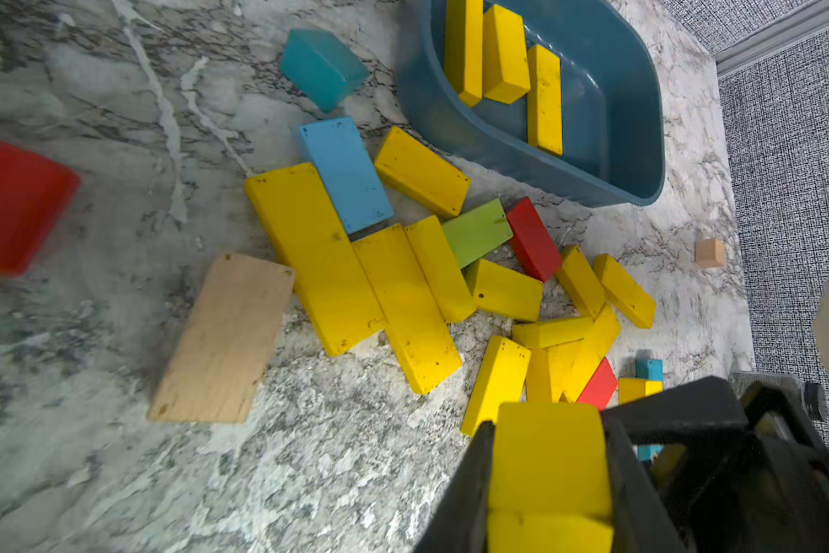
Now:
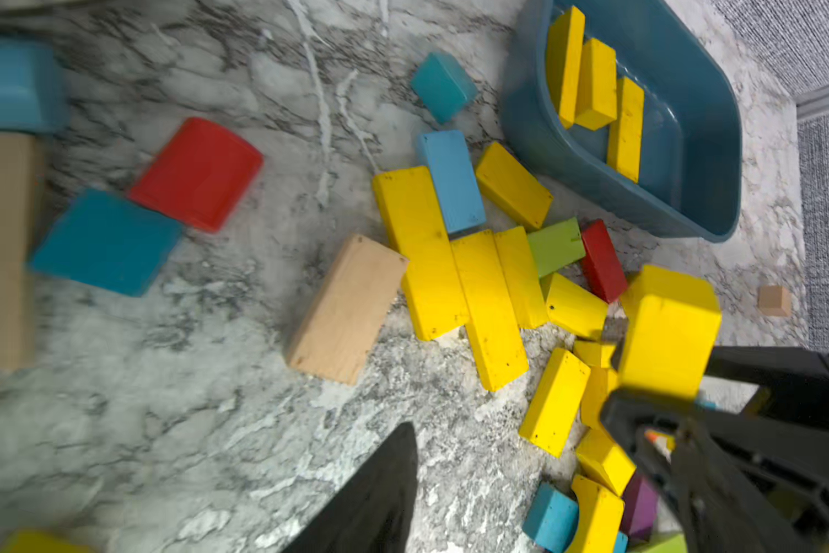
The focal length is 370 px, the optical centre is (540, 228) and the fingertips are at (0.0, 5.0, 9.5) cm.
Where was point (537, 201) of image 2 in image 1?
[452, 186]
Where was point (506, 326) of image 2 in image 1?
[430, 323]
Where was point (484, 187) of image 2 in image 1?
[387, 178]
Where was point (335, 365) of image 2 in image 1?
[213, 406]
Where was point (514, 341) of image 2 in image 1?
[442, 338]
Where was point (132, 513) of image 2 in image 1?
out of view
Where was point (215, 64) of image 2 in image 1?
out of view
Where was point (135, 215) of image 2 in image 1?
out of view
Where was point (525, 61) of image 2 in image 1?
[413, 34]
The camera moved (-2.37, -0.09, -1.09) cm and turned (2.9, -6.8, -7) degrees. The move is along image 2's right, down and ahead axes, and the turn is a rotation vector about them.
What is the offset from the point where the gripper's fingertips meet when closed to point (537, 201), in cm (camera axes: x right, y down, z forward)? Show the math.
Same point in image 1: (452, 186)
Lens distortion: small
Corrected for the turn = (452, 186) rotated by (-2.9, 6.8, 7) degrees = (502, 198)
Parallax in x = 502 - 537 = -35 px
Pixels from centre = 502 - 540 = -38 px
Depth = (focal length · move right - pixels from centre · move ahead) / parallax = (370 · (-2.37) - (-38) · (-1.09)) / (-35) = (-876.9 - 41.42) / (-35) = -918.32 / (-35) = 26.2 cm
Right of the camera = (x - centre x) · depth / focal length = (537 - 540) · 26.2 / 370 = -0.2 cm
Down from the camera = (y - centre y) · depth / focal length = (201 - 228) · 26.2 / 370 = -1.9 cm
From the fingertips = (right, down, depth) - fingertips = (-0.2, -1.9, 26.2) - (0.0, 5.0, 9.5) = (-0.2, -6.9, 16.7) cm
Would the fingertips close on that exact spot? no
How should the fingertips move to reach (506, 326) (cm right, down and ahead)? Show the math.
Same point in image 1: (430, 323)
Lens distortion: small
Corrected for the turn = (430, 323) rotated by (-2.9, 6.8, 7) degrees = (464, 329)
Parallax in x = 464 - 506 = -42 px
Pixels from centre = 464 - 540 = -76 px
Depth = (focal length · move right - pixels from centre · move ahead) / parallax = (370 · (-2.37) - (-76) · (-1.09)) / (-42) = (-876.9 - 82.84) / (-42) = -959.74 / (-42) = 22.9 cm
Right of the camera ≈ -2.1 cm
Down from the camera ≈ 5.7 cm
From the fingertips = (right, down, depth) - fingertips = (-2.1, 5.7, 22.9) - (0.0, 5.0, 9.5) = (-2.1, 0.7, 13.4) cm
Would the fingertips close on that exact spot? no
